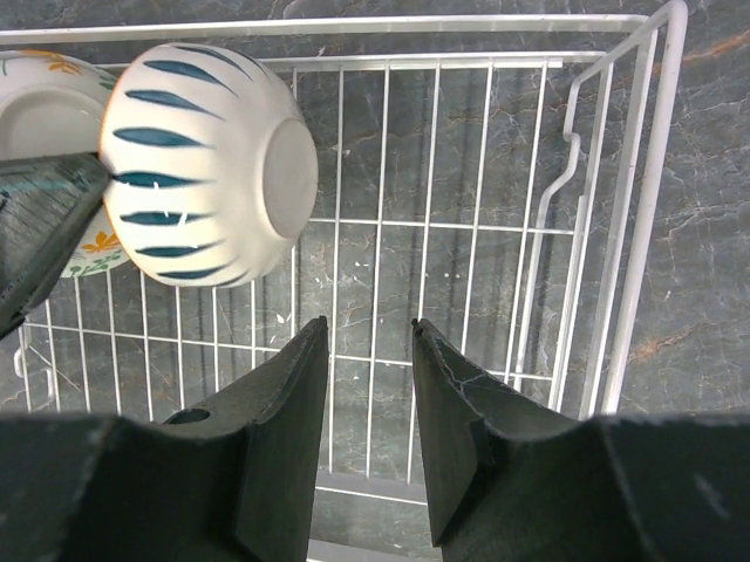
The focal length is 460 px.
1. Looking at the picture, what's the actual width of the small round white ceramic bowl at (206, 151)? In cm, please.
8.9 centimetres
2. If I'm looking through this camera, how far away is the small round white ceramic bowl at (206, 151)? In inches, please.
6.7 inches
